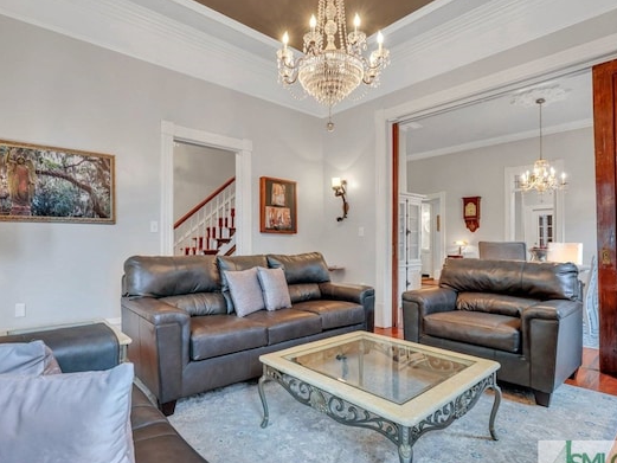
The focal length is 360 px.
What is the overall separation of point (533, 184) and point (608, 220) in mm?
3462

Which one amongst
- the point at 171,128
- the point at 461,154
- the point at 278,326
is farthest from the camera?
the point at 461,154

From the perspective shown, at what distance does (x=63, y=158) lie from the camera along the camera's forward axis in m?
3.07

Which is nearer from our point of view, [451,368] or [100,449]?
[100,449]

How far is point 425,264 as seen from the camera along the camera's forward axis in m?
9.20

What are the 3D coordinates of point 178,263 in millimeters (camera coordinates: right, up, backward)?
(-1075, -263, -2847)

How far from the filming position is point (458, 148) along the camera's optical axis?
817 cm

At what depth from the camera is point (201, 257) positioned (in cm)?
304

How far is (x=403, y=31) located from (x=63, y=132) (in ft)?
11.7

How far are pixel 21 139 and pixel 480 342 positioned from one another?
4.02 m

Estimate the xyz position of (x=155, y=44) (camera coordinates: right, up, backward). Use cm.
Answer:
(-161, 196, -366)

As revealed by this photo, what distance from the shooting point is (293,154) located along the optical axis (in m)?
5.08

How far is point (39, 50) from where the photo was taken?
2.98m

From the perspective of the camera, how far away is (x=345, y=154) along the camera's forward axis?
510 cm

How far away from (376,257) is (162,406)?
3170mm

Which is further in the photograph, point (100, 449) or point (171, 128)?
point (171, 128)

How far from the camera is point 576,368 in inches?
111

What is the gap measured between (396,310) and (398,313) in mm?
95

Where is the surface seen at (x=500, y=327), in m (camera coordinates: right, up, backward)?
(1.34, -0.68, -2.62)

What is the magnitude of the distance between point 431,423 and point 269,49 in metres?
4.16

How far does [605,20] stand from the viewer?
311cm

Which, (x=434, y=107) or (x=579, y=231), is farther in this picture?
(x=579, y=231)

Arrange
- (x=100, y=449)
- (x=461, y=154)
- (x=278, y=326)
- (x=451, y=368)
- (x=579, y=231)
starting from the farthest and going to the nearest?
(x=461, y=154) → (x=579, y=231) → (x=278, y=326) → (x=451, y=368) → (x=100, y=449)
